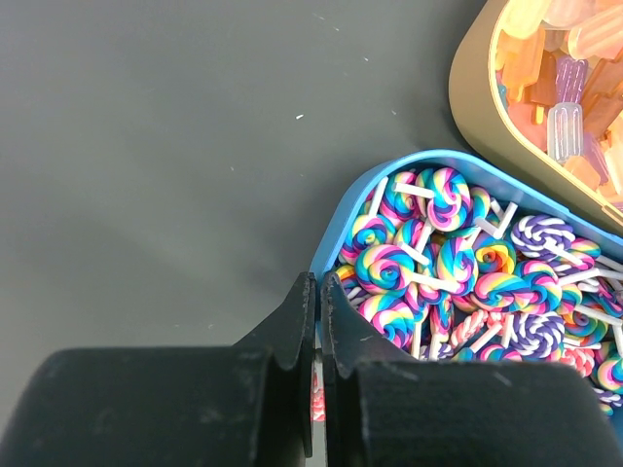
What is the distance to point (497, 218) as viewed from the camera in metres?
0.162

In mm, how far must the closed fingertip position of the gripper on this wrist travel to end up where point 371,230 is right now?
30

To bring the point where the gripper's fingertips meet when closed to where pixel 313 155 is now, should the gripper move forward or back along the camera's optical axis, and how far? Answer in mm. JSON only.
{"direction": "forward", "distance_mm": 24}

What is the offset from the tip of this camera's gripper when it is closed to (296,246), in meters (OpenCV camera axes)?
(-0.010, -0.013, 0.028)

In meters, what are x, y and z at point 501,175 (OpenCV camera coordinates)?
(0.071, -0.022, 0.144)

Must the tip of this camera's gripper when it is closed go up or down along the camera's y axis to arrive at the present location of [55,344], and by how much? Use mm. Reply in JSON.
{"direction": "down", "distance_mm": 30}

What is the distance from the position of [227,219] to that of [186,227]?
0.018 m

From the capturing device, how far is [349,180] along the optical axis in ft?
0.581

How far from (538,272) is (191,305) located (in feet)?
0.506

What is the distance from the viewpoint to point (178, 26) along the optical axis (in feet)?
0.518

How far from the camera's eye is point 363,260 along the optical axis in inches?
5.95

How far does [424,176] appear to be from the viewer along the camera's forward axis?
15.5 cm

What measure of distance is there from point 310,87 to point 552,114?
0.355 ft

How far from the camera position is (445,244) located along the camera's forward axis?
0.510ft

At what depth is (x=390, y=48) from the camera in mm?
172

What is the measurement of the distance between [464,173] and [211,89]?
0.369ft

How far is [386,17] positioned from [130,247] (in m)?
0.154

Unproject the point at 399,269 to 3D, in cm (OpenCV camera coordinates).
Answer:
(3.3, 1.4, 15.1)

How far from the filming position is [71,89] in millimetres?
155

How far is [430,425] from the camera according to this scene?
30 mm

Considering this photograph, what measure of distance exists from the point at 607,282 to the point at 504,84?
0.100 meters

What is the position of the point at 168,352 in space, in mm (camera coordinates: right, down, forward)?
(-13, 11, 34)
